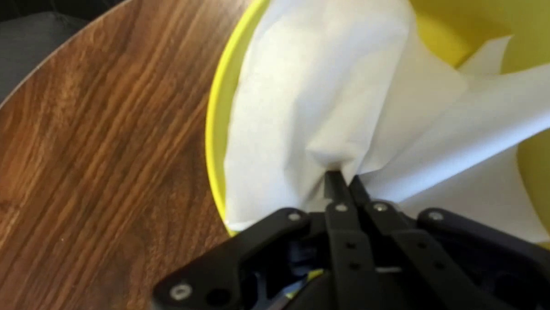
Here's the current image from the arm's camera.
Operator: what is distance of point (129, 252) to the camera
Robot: Approximately 23.1 centimetres
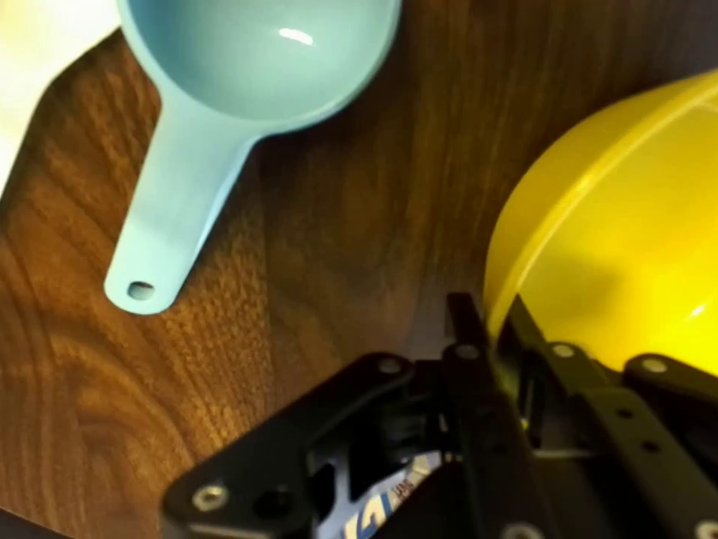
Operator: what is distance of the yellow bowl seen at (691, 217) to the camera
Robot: Approximately 20.3 centimetres
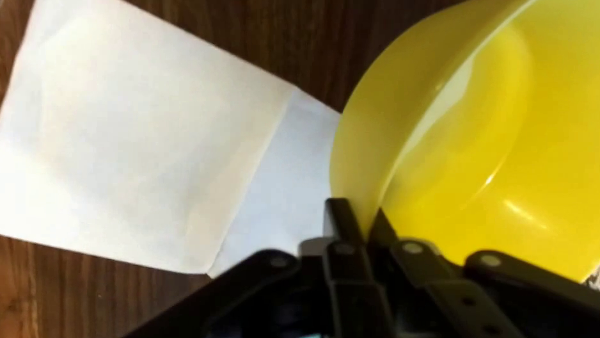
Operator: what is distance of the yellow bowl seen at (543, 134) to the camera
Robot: Approximately 25.4 centimetres
